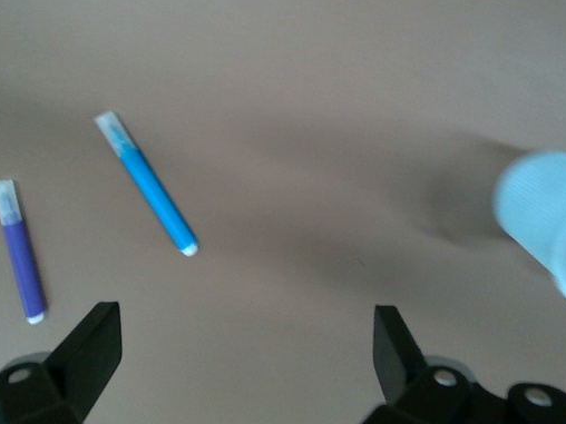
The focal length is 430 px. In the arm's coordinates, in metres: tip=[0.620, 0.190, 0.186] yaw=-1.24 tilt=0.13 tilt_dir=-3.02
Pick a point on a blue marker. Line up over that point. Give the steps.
Blue marker: pixel (110, 126)
Going straight down, the gripper lands at: (270, 174)
Offset right in the picture ~ -0.125 m
Offset up in the picture ~ 0.042 m
Picture right, in the arm's axes = (cos(yaw), sin(yaw)) = (cos(-1.24), sin(-1.24)) = (0.325, -0.946)
Picture up, in the arm's axes = (-sin(yaw), cos(yaw)) = (0.946, 0.325)
Move = offset right * picture right + offset up * picture up = -0.125 * (0.325, -0.946) + 0.042 * (0.946, 0.325) = (-0.001, 0.132) m
Target = tip + move = (0.620, 0.190) + (-0.001, 0.132) = (0.619, 0.322) m
Distance to move = sqrt((-0.001)**2 + 0.132**2) = 0.132 m
Lined up already (within 0.02 m)? 0.132 >= 0.02, so no
